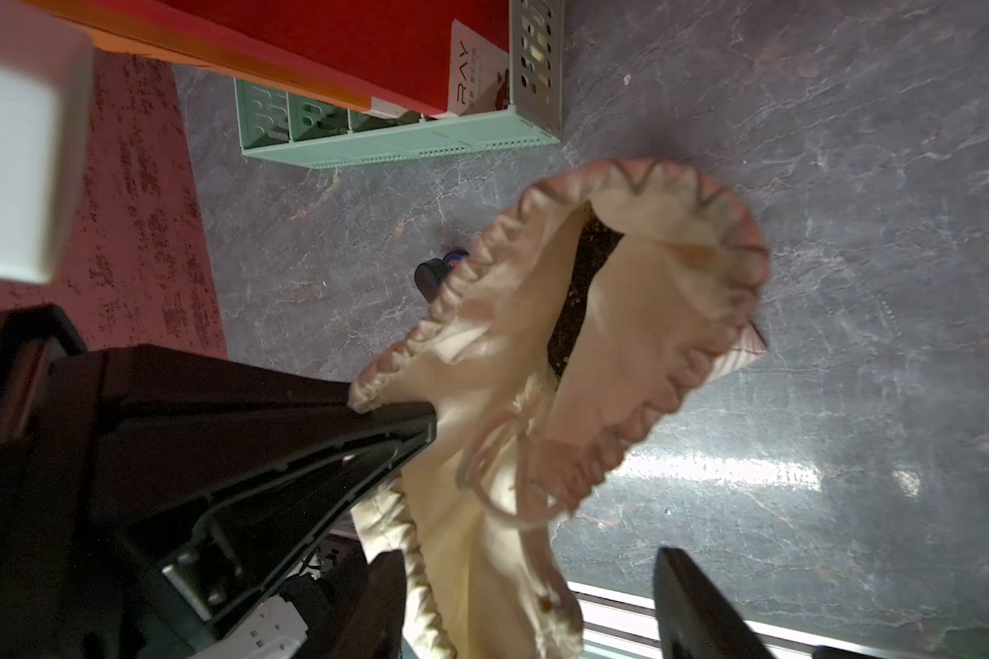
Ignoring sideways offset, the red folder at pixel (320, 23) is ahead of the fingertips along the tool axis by 209 millimetres.
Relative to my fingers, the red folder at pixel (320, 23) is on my left.
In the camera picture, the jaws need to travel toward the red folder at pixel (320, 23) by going up.
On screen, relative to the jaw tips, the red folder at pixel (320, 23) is higher.
